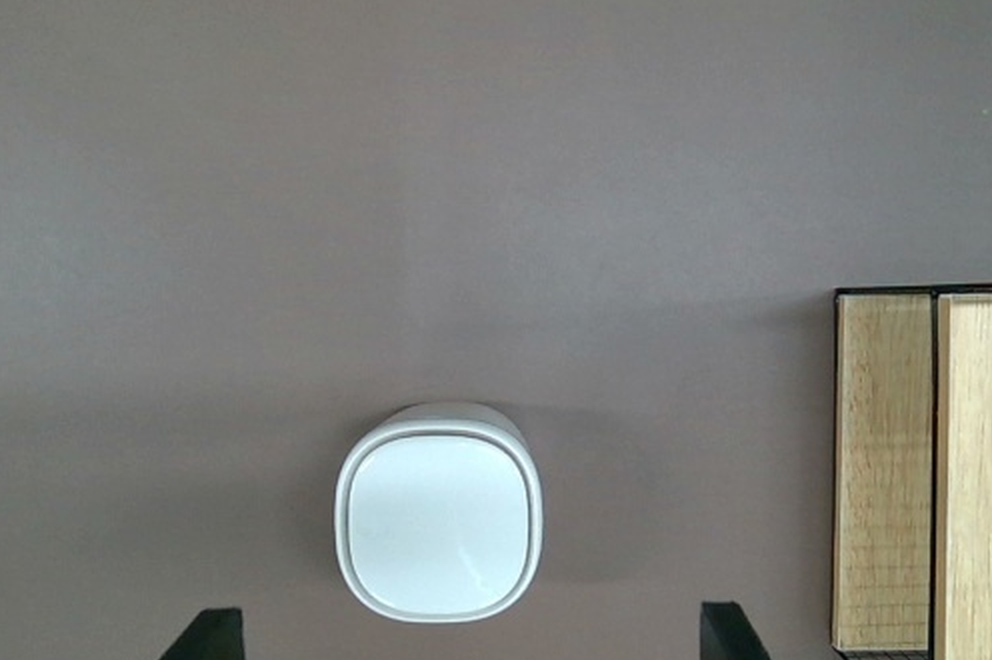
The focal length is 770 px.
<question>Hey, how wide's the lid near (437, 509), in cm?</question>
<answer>I'd put it at 12.7 cm.</answer>
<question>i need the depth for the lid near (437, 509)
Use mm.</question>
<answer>About 490 mm from the camera.</answer>
